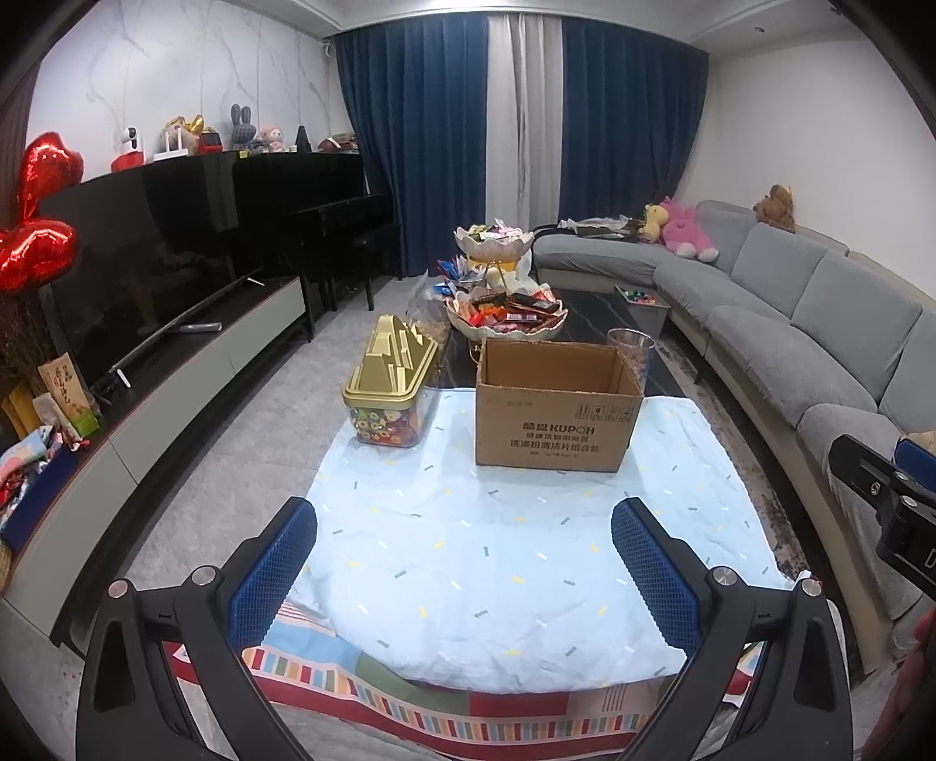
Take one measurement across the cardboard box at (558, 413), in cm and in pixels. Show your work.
True size ≈ 20.6 cm
Opposite edges: (555, 469), (562, 343)
Apparent size = √((562 − 555)² + (469 − 343)²) = 126 px
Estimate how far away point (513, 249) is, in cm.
76.8
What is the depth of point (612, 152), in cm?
217.4
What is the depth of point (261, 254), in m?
1.673
